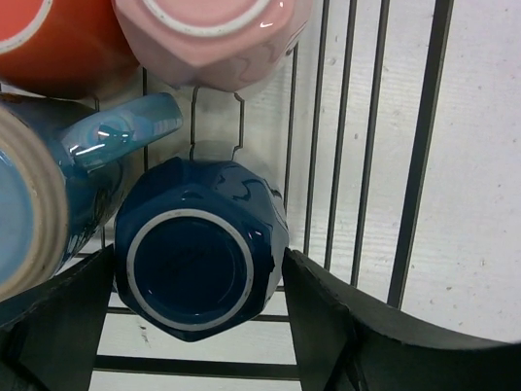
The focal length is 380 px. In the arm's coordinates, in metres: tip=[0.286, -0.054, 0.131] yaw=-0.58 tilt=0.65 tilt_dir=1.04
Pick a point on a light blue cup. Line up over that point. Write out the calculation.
Light blue cup: at (12, 178)
Where the gripper would land: (195, 275)
Gap right in the picture ≈ -0.061 m
Gap up in the picture ≈ 0.039 m
Picture right, in the arm's axes = (cos(yaw), sin(yaw)) = (cos(-0.58), sin(-0.58)) = (0.836, -0.548)
Picture up, in the arm's axes = (-sin(yaw), cos(yaw)) = (0.548, 0.836)
Move = gap right × picture right + gap up × picture up = -0.061 × (0.836, -0.548) + 0.039 × (0.548, 0.836) = (-0.030, 0.066) m
Target = tip + move = (0.286, -0.054) + (-0.030, 0.066) = (0.256, 0.012) m
Distance to move = √((-0.030)² + 0.066²) = 0.072 m
Lined up already (within 0.02 m)? 0.072 ≥ 0.02, so no
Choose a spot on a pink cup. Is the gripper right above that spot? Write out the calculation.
Pink cup: at (217, 32)
Where the gripper would land: (195, 275)
Gap right in the picture ≈ 0.008 m
Gap up in the picture ≈ 0.085 m
Picture right, in the arm's axes = (cos(yaw), sin(yaw)) = (cos(-0.58), sin(-0.58)) = (0.836, -0.548)
Picture up, in the arm's axes = (-sin(yaw), cos(yaw)) = (0.548, 0.836)
Move = gap right × picture right + gap up × picture up = 0.008 × (0.836, -0.548) + 0.085 × (0.548, 0.836) = (0.053, 0.067) m
Target = tip + move = (0.286, -0.054) + (0.053, 0.067) = (0.339, 0.013) m
Distance to move = √(0.053² + 0.067²) = 0.085 m
Lined up (within 0.02 m)? 0.085 ≥ 0.02, so no
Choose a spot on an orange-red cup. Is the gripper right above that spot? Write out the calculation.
Orange-red cup: at (45, 35)
Where the gripper would land: (195, 275)
Gap right in the picture ≈ -0.053 m
Gap up in the picture ≈ 0.088 m
Picture right, in the arm's axes = (cos(yaw), sin(yaw)) = (cos(-0.58), sin(-0.58)) = (0.836, -0.548)
Picture up, in the arm's axes = (-sin(yaw), cos(yaw)) = (0.548, 0.836)
Move = gap right × picture right + gap up × picture up = -0.053 × (0.836, -0.548) + 0.088 × (0.548, 0.836) = (0.004, 0.103) m
Target = tip + move = (0.286, -0.054) + (0.004, 0.103) = (0.290, 0.049) m
Distance to move = √(0.004² + 0.103²) = 0.103 m
Lined up (within 0.02 m)? 0.103 ≥ 0.02, so no
